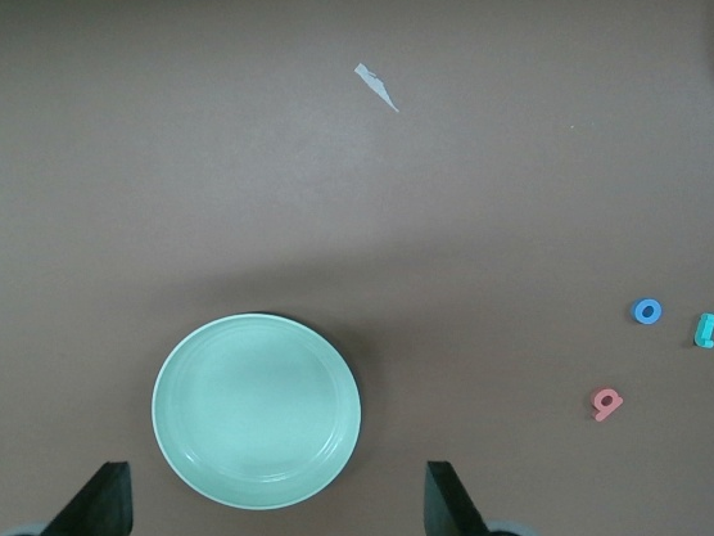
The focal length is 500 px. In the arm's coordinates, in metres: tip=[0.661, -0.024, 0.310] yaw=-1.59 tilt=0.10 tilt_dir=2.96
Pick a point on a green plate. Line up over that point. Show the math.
Green plate: at (257, 404)
Spot straight below the gripper: (305, 286)
Gap right in the image ~ -0.050 m
Gap up in the image ~ -0.116 m
Image right, in the arm's axes = (cos(yaw), sin(yaw)) = (cos(-1.59), sin(-1.59)) = (-0.019, -1.000)
Image up, in the arm's axes = (-sin(yaw), cos(yaw)) = (1.000, -0.019)
Move = gap right * image right + gap up * image up = -0.050 * (-0.019, -1.000) + (-0.116) * (1.000, -0.019) = (-0.115, 0.052) m
Goal = tip + move = (0.661, -0.024) + (-0.115, 0.052) = (0.546, 0.028) m
Length of the move = sqrt((-0.115)**2 + 0.052**2) = 0.126 m
Already lined up (within 0.02 m)? 0.126 >= 0.02, so no
